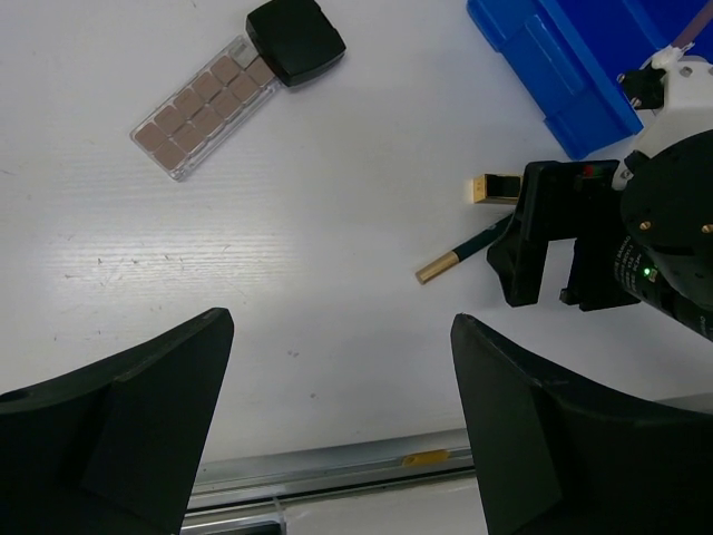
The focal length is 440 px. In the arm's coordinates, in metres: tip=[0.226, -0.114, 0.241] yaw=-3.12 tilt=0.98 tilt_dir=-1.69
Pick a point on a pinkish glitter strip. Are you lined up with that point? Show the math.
Pinkish glitter strip: at (201, 109)
Where the gripper would land if lowered vertically: (294, 312)
Offset right in the image ~ -0.080 m
Offset up in the image ~ 0.166 m
Image right, in the arm's axes = (cos(yaw), sin(yaw)) = (cos(-3.12), sin(-3.12)) = (-1.000, -0.022)
Image up, in the arm's axes = (-sin(yaw), cos(yaw)) = (0.022, -1.000)
Move = offset right * image right + offset up * image up = -0.080 * (-1.000, -0.022) + 0.166 * (0.022, -1.000) = (0.084, -0.164) m
Goal = tip + move = (0.226, -0.114) + (0.084, -0.164) = (0.310, -0.278) m
Distance to move = sqrt(0.084**2 + (-0.164)**2) = 0.184 m
Lined up (within 0.02 m)? 0.184 >= 0.02, so no
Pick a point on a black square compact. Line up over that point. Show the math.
Black square compact: at (294, 39)
Where the gripper would land if lowered vertically: (294, 312)
Offset right in the image ~ -0.007 m
Offset up in the image ~ 0.225 m
Image right, in the arm's axes = (cos(yaw), sin(yaw)) = (cos(-3.12), sin(-3.12)) = (-1.000, -0.022)
Image up, in the arm's axes = (-sin(yaw), cos(yaw)) = (0.022, -1.000)
Move = offset right * image right + offset up * image up = -0.007 * (-1.000, -0.022) + 0.225 * (0.022, -1.000) = (0.012, -0.225) m
Goal = tip + move = (0.226, -0.114) + (0.012, -0.225) = (0.238, -0.339) m
Distance to move = sqrt(0.012**2 + (-0.225)**2) = 0.225 m
Lined up already (within 0.02 m)? 0.225 >= 0.02, so no
